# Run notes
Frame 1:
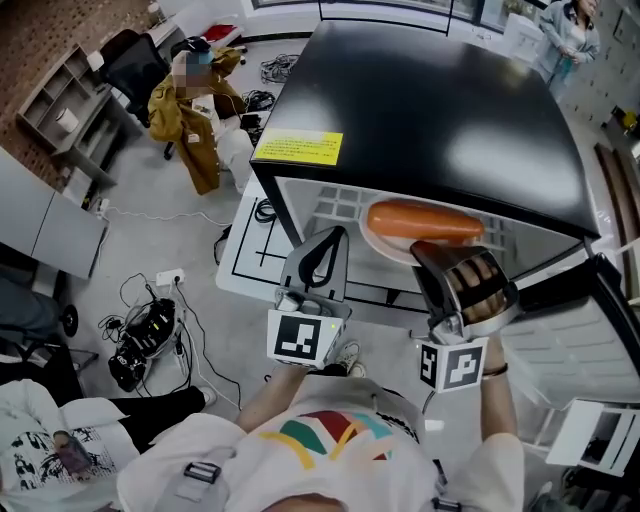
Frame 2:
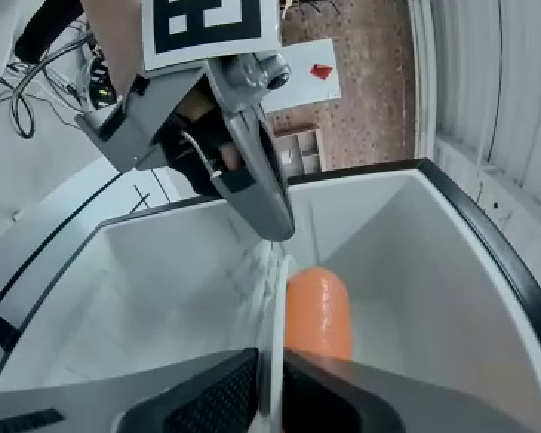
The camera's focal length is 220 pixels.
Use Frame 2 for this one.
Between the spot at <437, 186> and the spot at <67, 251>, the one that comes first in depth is the spot at <437, 186>.
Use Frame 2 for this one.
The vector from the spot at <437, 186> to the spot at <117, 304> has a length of forty-one centimetres.
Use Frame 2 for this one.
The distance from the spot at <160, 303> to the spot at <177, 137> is twenty-five centimetres.
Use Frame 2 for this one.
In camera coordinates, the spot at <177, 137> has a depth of fifteen centimetres.
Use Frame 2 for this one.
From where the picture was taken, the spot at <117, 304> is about twenty-seven centimetres away.
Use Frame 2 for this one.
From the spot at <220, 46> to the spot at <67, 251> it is thirty-five centimetres.
